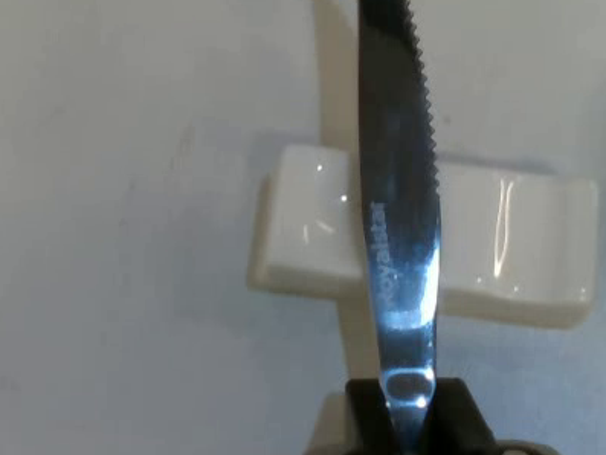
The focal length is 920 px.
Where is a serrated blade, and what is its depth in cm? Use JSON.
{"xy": [394, 199], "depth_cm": 18.0}
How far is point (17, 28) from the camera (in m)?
0.25
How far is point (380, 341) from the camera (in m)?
0.18
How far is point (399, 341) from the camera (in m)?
0.18
